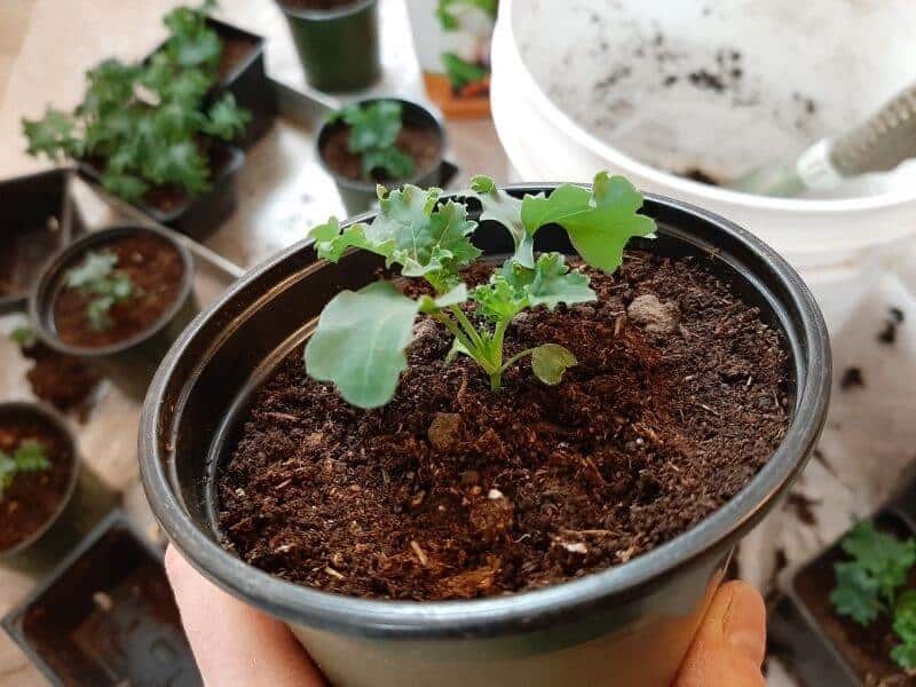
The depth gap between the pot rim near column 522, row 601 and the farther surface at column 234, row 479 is 1.7 inches.
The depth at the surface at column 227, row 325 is 9.6 inches.
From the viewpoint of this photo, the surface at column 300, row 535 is 8.8 inches away.
